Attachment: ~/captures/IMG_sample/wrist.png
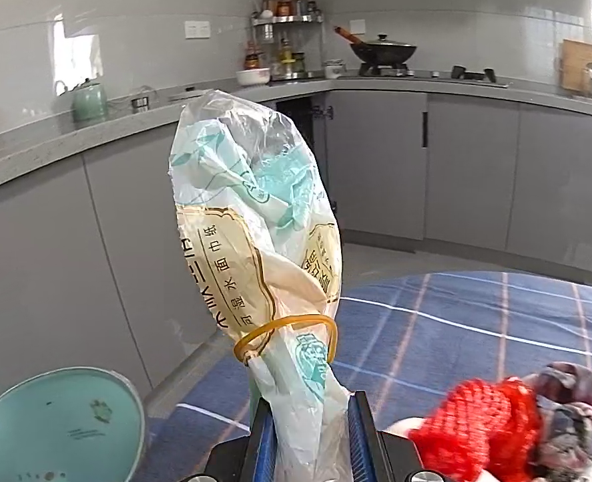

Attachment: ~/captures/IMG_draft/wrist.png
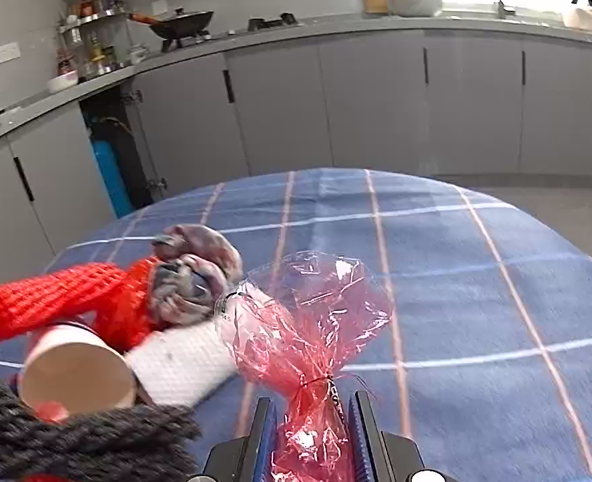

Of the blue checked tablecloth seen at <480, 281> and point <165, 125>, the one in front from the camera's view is the blue checked tablecloth seen at <480, 281>.
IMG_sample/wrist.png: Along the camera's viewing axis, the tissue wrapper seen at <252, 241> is 0.12 m out.
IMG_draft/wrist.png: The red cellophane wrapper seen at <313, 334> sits 0.14 m from the camera.
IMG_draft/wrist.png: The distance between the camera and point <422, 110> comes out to 1.62 m.
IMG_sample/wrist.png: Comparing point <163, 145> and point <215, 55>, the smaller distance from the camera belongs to point <163, 145>.
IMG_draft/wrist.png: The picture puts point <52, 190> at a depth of 1.17 m.
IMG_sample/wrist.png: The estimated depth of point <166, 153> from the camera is 0.99 m.
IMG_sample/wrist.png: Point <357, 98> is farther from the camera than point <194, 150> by 1.57 m.
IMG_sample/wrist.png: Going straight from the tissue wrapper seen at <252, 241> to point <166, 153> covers 0.96 m.
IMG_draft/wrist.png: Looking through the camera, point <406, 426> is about 0.19 m away.
